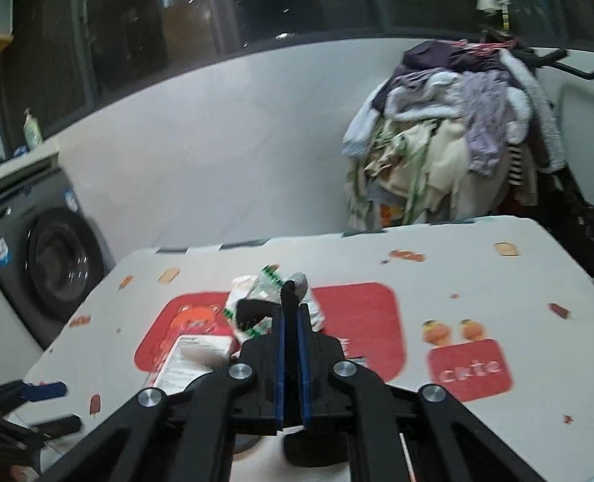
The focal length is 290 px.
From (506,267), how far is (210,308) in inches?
18.88

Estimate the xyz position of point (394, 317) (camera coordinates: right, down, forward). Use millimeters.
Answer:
(126, 98, 346)

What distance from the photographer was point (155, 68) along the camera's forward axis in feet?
3.434

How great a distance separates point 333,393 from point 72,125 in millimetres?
1460

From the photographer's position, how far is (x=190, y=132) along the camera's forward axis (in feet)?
3.462

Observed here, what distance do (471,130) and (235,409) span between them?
79.3 centimetres

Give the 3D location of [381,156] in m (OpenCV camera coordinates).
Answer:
(0.278, -0.279, 0.892)

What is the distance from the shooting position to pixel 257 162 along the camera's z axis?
1.150m

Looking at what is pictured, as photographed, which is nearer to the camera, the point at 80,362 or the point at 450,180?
the point at 80,362

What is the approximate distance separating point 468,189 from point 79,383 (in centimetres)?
91.0

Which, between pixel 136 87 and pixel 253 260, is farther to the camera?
pixel 136 87

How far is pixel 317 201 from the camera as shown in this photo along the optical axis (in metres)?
1.250

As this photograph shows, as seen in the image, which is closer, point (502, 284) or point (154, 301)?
point (502, 284)

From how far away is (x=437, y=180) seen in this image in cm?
66.3

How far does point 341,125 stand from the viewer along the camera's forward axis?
43.68 inches

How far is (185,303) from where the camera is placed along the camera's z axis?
45.9 centimetres

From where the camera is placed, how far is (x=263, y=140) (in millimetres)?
1111

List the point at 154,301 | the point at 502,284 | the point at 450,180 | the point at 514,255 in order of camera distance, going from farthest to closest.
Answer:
the point at 450,180 > the point at 154,301 > the point at 514,255 > the point at 502,284

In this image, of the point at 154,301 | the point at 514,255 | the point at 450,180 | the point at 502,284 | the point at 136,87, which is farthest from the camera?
the point at 136,87

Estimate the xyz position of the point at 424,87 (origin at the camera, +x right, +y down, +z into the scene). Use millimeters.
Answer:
(372, -443, 684)

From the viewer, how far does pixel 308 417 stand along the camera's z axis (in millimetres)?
61

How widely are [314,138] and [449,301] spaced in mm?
940

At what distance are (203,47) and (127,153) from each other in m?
0.594
